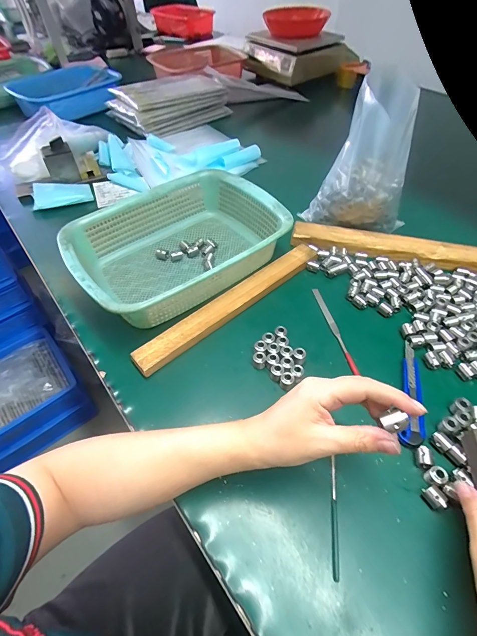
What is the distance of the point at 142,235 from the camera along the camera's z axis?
1.757 feet

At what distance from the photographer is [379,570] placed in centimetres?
27.4

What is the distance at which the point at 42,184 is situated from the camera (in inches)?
24.64

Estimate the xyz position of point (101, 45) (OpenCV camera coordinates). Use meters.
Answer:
(-0.514, -1.026, 1.237)

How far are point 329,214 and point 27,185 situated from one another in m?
0.571

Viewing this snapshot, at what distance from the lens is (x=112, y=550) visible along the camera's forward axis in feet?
1.258

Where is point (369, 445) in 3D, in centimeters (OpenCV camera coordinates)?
(9.1, 8.9, 23.0)

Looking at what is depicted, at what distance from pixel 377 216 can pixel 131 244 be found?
39.0 centimetres

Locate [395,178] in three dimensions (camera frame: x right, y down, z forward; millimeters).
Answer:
(232, -206, 486)

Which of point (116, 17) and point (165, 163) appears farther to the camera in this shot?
point (116, 17)

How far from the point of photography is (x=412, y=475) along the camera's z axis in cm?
31.8

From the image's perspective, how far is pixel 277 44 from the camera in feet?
3.139

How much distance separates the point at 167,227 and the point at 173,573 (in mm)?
471

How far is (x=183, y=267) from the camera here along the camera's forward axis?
51.8 centimetres

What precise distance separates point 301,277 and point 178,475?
33.1 centimetres

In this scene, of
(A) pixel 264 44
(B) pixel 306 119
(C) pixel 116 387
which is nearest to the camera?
(C) pixel 116 387

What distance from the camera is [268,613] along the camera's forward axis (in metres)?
0.258

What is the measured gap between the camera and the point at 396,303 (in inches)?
17.64

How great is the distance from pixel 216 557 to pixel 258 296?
304 millimetres

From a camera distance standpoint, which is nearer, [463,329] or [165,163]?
[463,329]

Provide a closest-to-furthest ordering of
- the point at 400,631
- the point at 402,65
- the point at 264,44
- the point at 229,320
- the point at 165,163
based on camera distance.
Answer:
the point at 400,631, the point at 229,320, the point at 165,163, the point at 264,44, the point at 402,65

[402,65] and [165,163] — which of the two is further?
[402,65]

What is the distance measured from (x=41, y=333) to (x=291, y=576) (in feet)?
3.610
